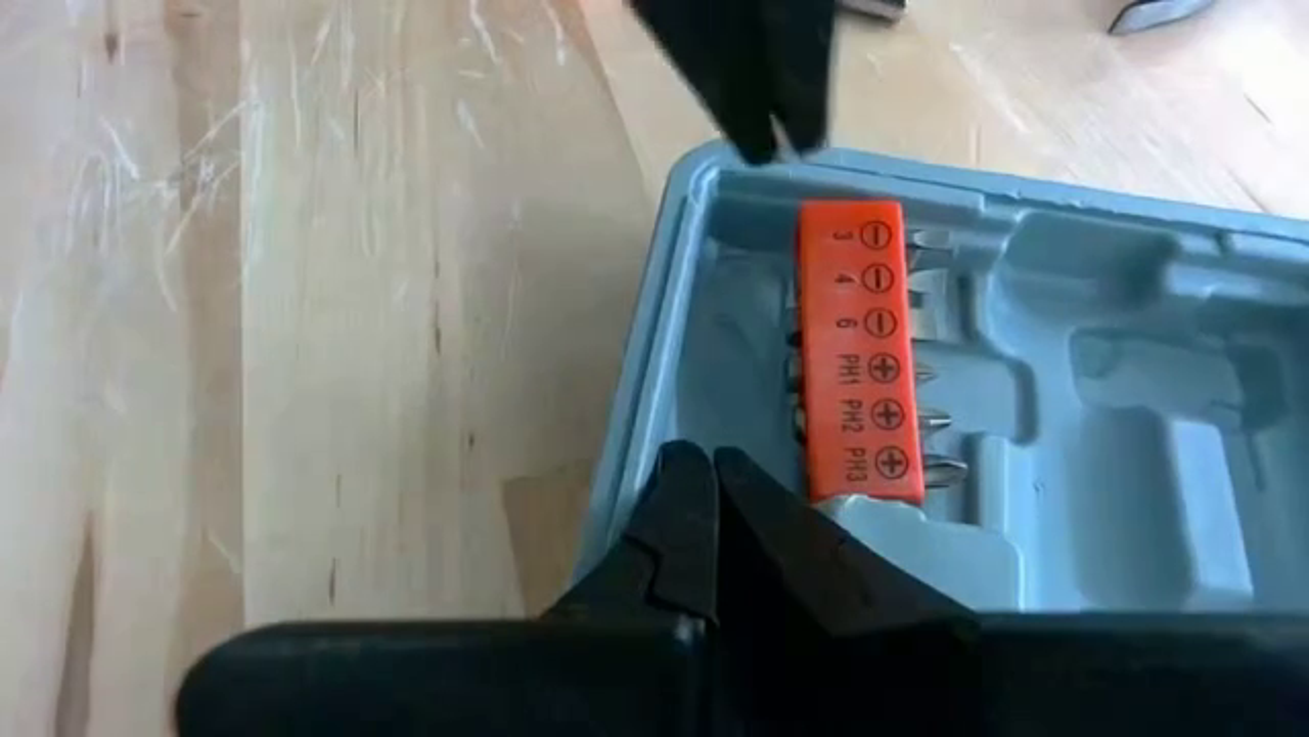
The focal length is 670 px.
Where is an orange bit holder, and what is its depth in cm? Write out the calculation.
Pixel: (849, 349)
Edges: (839, 200), (864, 496)
Size in the image = sqrt((864 - 839)^2 + (496 - 200)^2) = 297 px
Actual size ≈ 5.4 cm
Depth = focal length * actual size / size in the image = 670 * 5.4 / 297 = 12.2 cm
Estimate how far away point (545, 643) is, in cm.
3.4
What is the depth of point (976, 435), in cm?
12.5
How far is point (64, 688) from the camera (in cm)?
10.3
